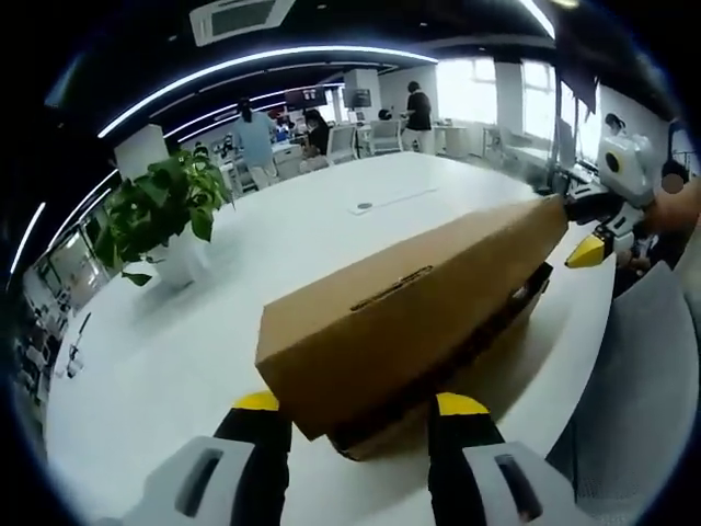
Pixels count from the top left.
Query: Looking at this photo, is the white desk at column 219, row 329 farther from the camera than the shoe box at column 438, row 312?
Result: Yes.
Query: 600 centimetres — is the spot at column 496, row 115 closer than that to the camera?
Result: Yes.
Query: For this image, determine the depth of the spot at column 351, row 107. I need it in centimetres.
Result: Around 277.1 centimetres.
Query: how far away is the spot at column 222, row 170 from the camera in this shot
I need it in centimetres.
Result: Around 240.8 centimetres.
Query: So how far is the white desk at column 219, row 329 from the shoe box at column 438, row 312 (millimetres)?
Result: Around 351 millimetres.
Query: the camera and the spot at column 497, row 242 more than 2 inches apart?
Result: Yes.
